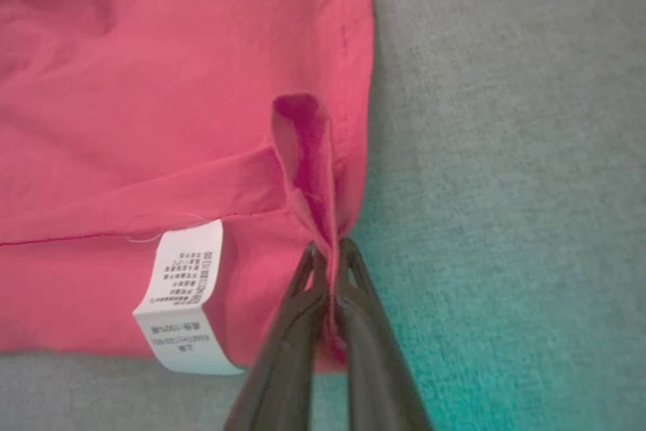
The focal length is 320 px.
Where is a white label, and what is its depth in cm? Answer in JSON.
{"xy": [168, 313], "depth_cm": 9.9}
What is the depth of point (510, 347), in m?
0.100
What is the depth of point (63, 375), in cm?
13.5
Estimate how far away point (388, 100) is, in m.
0.131
